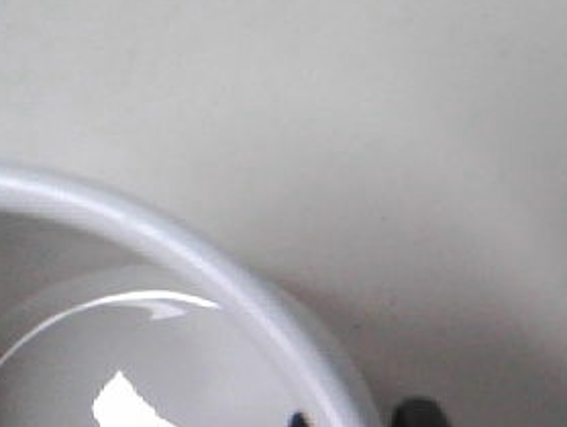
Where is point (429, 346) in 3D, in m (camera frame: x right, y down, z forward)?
(0.029, 0.026, 0.197)

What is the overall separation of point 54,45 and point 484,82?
3.50 inches

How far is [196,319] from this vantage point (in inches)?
7.29

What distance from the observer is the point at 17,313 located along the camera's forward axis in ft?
0.569

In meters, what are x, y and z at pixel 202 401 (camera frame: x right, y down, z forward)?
(-0.014, 0.034, 0.183)

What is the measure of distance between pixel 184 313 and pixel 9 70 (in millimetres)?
67

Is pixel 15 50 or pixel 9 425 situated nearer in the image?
pixel 9 425

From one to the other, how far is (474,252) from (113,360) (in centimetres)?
7.3

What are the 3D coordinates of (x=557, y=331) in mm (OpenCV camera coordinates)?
(54, 23, 195)

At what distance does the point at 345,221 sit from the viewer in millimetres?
202

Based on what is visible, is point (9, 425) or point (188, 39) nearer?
point (9, 425)

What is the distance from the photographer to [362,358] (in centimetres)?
19.8

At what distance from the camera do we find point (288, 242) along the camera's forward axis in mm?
202

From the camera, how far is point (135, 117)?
0.208 meters

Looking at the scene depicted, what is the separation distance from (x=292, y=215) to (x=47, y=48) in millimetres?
62

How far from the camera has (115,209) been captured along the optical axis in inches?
4.16

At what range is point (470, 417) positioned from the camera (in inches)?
7.66

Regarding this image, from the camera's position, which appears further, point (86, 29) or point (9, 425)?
point (86, 29)

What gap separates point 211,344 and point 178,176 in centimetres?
3.9

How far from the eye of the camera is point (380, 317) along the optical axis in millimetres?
199

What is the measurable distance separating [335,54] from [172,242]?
0.112 meters
